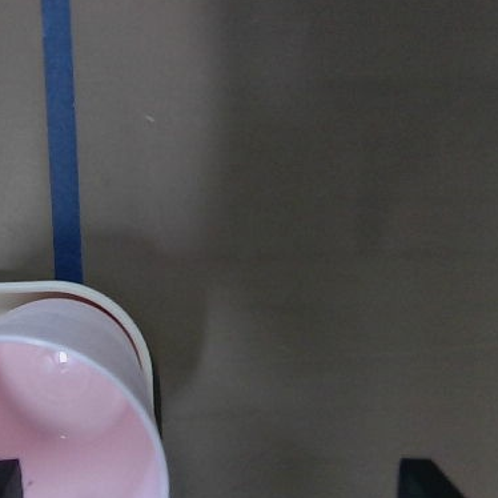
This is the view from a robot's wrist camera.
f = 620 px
**Question:** Distance from the jaw tips to the pink cup along the approach axis? No need to be exact. Tell me briefly.
**Answer:** That'd be 68 millimetres.

**Question:** gripper to the pink cup: go left or go right? Tell me briefly.
**Answer:** Left, judging by the image.

